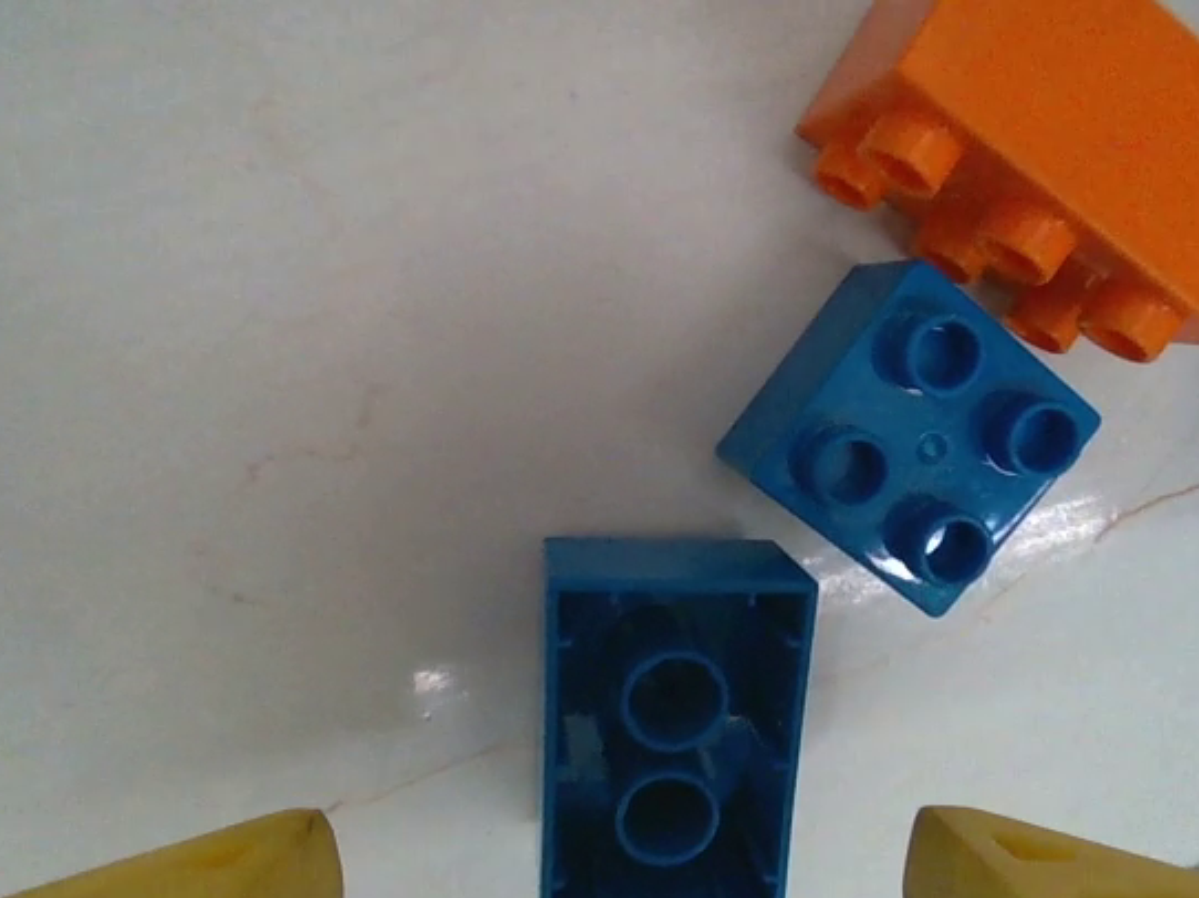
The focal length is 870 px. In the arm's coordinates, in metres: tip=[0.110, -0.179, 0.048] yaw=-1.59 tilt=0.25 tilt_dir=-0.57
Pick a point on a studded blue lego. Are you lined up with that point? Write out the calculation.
Studded blue lego: at (914, 434)
Where the gripper would land: (604, 778)
Offset right in the image ≈ 0.037 m
Offset up in the image ≈ 0.043 m
Image right, in the arm's axes = (cos(yaw), sin(yaw)) = (cos(-1.59), sin(-1.59)) = (-0.019, -1.000)
Image up, in the arm's axes = (-sin(yaw), cos(yaw)) = (1.000, -0.019)
Move = offset right × image right + offset up × image up = 0.037 × (-0.019, -1.000) + 0.043 × (1.000, -0.019) = (0.042, -0.038) m
Target = tip + move = (0.110, -0.179) + (0.042, -0.038) = (0.152, -0.217) m
Length of the move = √(0.042² + (-0.038)²) = 0.057 m
Lined up (within 0.02 m)? 0.057 ≥ 0.02, so no
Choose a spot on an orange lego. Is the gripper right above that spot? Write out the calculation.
Orange lego: at (1085, 153)
Where the gripper would land: (604, 778)
Offset right in the image ≈ 0.047 m
Offset up in the image ≈ 0.071 m
Image right, in the arm's axes = (cos(yaw), sin(yaw)) = (cos(-1.59), sin(-1.59)) = (-0.019, -1.000)
Image up, in the arm's axes = (-sin(yaw), cos(yaw)) = (1.000, -0.019)
Move = offset right × image right + offset up × image up = 0.047 × (-0.019, -1.000) + 0.071 × (1.000, -0.019) = (0.070, -0.048) m
Target = tip + move = (0.110, -0.179) + (0.070, -0.048) = (0.180, -0.227) m
Length of the move = √(0.070² + (-0.048)²) = 0.085 m
Lined up (within 0.02 m)? 0.085 ≥ 0.02, so no
